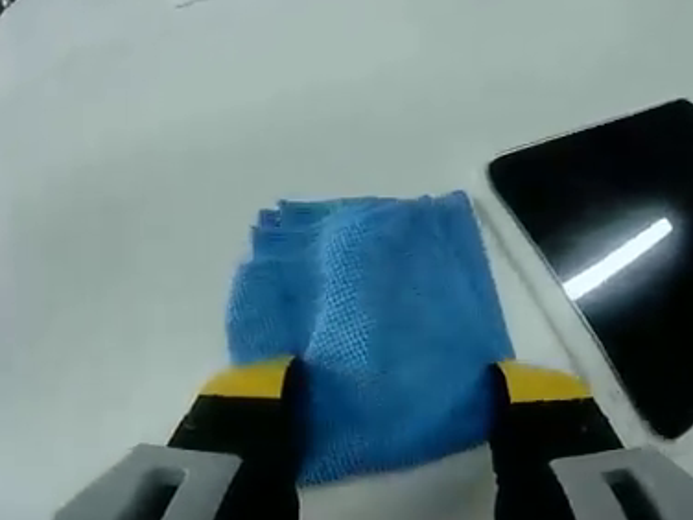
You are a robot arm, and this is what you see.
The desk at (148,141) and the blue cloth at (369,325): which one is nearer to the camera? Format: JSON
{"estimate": "blue cloth"}
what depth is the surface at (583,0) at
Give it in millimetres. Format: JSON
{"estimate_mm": 309}
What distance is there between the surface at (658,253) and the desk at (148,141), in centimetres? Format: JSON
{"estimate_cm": 28.9}
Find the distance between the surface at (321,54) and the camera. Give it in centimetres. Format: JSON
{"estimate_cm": 23.8}
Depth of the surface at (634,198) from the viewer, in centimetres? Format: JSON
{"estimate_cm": 16.3}
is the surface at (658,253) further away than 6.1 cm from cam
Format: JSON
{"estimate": true}
